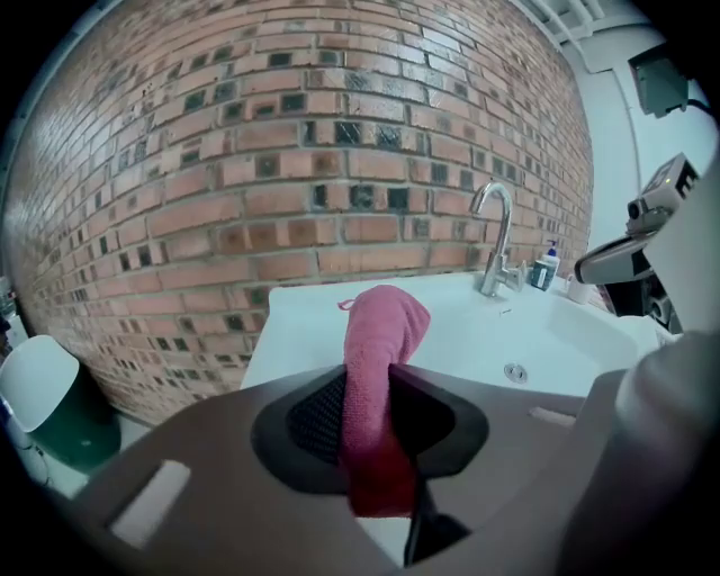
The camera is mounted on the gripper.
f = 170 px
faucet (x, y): (493, 272)
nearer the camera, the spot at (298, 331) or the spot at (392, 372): spot at (392, 372)
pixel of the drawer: No drawer in view.
